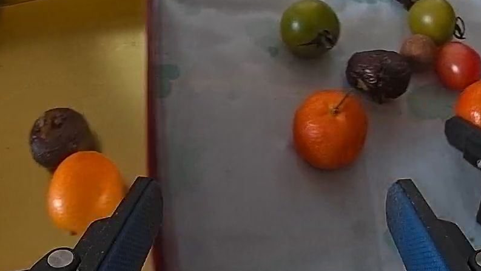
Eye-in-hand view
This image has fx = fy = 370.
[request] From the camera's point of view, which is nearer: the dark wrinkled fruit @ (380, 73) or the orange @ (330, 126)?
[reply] The orange is closer to the camera.
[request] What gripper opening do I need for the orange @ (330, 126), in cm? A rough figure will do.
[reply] I'd estimate 4 cm.
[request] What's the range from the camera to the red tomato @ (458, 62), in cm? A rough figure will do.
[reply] Looks like 22 cm.
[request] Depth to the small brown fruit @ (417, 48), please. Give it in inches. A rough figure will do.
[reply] 9 in or so.
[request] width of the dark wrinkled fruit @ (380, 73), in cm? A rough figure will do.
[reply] That'd be about 4 cm.
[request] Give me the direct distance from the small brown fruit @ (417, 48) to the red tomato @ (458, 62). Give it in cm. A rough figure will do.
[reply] They're about 3 cm apart.
